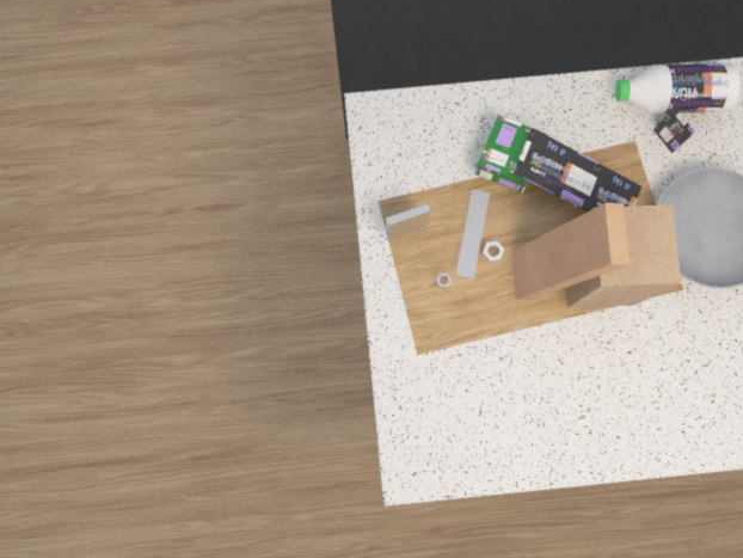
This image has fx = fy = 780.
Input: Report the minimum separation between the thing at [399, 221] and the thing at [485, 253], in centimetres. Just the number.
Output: 8.6
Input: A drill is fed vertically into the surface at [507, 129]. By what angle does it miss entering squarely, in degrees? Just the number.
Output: 0
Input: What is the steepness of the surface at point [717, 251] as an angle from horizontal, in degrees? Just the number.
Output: 1
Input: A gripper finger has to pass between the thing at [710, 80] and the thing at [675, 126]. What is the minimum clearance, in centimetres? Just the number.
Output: 0.8
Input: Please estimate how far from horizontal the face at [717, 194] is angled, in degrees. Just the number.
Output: 35
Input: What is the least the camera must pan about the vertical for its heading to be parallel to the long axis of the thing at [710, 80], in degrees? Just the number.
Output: 89
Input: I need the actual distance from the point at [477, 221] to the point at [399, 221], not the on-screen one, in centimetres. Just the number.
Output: 13.9
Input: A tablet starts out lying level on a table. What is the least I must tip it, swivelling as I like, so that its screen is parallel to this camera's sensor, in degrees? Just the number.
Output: 11
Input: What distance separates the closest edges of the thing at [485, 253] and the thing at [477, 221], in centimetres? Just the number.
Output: 0.6
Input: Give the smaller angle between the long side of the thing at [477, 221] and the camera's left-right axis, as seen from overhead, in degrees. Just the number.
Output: 78
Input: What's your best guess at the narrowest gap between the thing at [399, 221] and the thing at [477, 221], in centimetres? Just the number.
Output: 5.2
